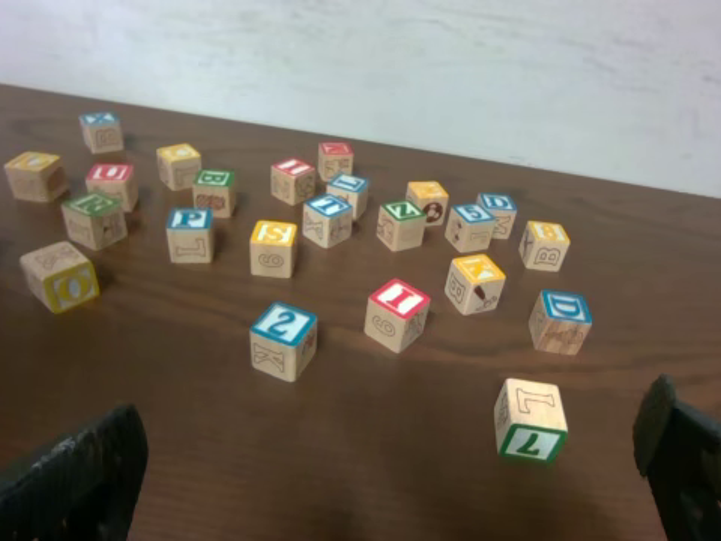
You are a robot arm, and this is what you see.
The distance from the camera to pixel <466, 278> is 13.5 inches.
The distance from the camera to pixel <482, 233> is 16.2 inches.
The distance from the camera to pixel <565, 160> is 22.5 inches.
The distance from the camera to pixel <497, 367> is 12.4 inches.
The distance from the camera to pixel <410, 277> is 15.1 inches.
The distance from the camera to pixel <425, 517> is 9.1 inches.
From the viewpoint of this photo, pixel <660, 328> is 14.3 inches away.
